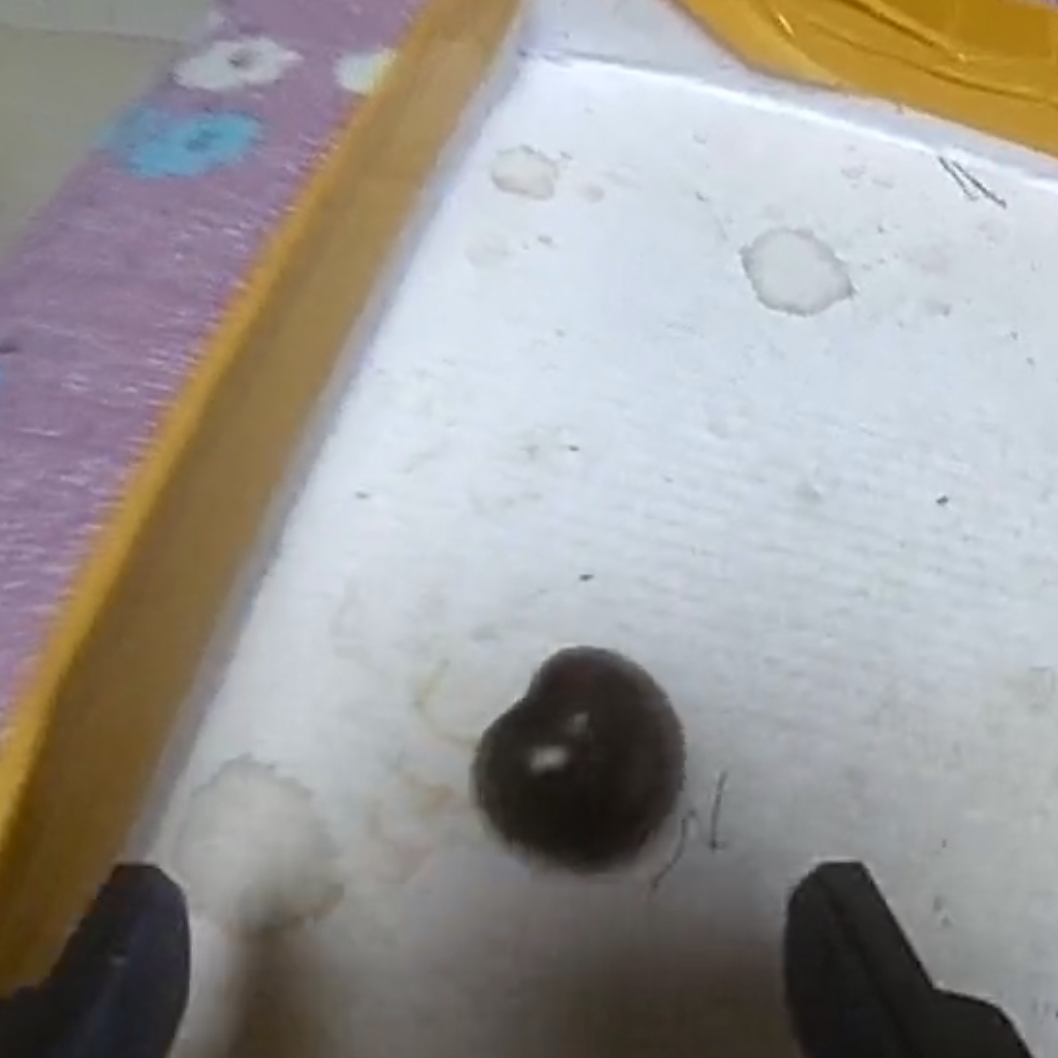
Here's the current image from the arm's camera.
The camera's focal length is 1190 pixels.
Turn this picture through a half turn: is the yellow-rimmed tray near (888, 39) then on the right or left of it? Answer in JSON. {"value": "left"}
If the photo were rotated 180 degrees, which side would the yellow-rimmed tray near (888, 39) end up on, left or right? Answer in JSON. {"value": "left"}
